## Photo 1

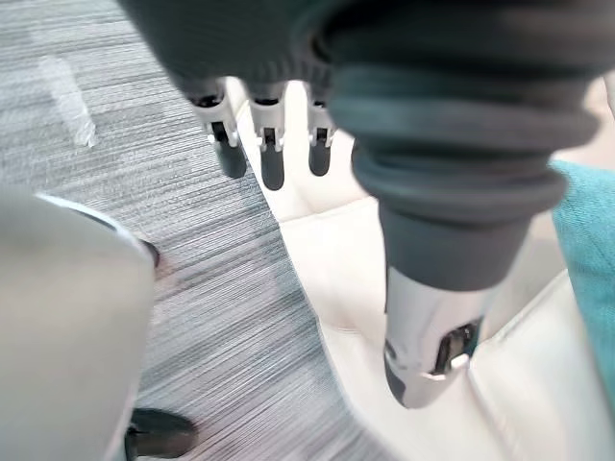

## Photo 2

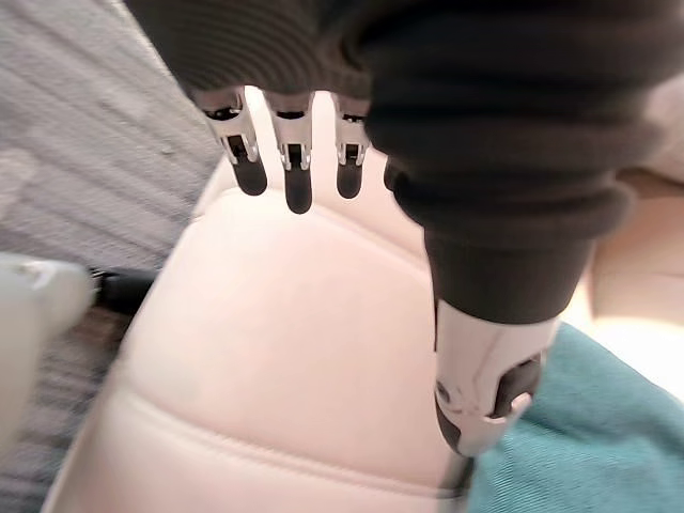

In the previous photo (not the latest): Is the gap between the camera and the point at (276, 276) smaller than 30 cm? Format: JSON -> {"answer": false}
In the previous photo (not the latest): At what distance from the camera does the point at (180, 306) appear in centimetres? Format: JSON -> {"answer_cm": 54.1}
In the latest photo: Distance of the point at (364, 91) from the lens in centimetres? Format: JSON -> {"answer_cm": 6.8}
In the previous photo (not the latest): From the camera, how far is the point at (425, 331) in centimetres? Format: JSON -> {"answer_cm": 7.4}
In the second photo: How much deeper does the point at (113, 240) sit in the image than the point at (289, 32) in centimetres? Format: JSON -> {"answer_cm": 48.6}
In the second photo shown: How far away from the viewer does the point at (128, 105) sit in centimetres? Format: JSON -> {"answer_cm": 57.4}
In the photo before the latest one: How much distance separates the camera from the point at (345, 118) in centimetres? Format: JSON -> {"answer_cm": 6.0}
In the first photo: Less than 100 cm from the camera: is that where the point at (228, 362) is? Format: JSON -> {"answer": true}
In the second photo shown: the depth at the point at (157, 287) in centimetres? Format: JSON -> {"answer_cm": 23.6}
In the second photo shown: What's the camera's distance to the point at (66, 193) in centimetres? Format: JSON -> {"answer_cm": 52.0}
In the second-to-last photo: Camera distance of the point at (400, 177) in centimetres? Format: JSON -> {"answer_cm": 6.1}
